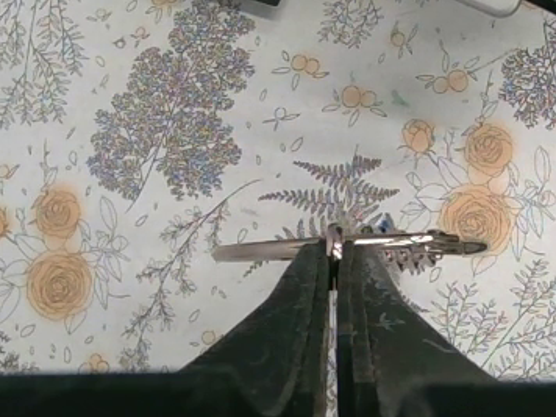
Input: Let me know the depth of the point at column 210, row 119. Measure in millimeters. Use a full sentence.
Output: In camera coordinates, the point at column 210, row 119 has a depth of 394 millimeters.
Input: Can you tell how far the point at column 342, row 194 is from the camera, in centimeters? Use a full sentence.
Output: Seen from the camera, the point at column 342, row 194 lies at a depth of 37.4 centimeters.
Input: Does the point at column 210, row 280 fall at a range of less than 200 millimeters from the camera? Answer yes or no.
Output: No
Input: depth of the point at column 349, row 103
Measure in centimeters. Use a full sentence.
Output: From where the picture was taken, the point at column 349, row 103 is about 37.9 centimeters away.
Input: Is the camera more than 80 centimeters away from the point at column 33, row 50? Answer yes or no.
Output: No
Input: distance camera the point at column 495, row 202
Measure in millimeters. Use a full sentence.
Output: The point at column 495, row 202 is at a depth of 358 millimeters.
